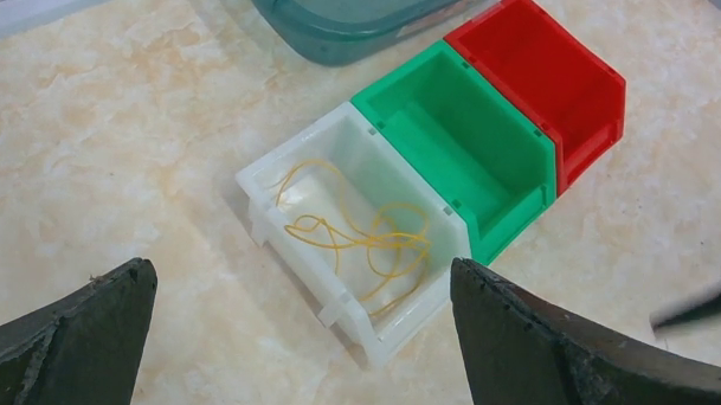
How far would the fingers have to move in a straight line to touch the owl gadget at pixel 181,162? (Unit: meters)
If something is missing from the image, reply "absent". absent
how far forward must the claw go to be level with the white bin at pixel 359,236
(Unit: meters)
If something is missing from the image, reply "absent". 0.198 metres
